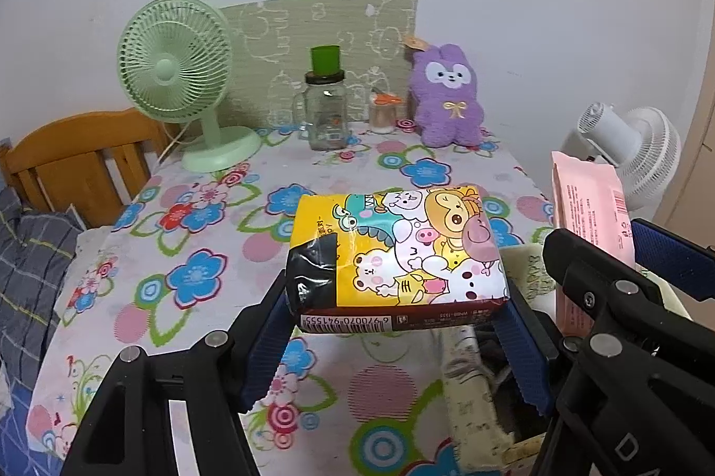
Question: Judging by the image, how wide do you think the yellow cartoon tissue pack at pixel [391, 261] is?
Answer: 49 mm wide.

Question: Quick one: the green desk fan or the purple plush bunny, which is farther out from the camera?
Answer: Probably the purple plush bunny.

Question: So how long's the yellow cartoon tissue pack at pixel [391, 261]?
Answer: Around 72 mm long.

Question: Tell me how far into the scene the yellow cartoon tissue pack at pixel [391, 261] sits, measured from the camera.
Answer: Estimated at 105 mm.

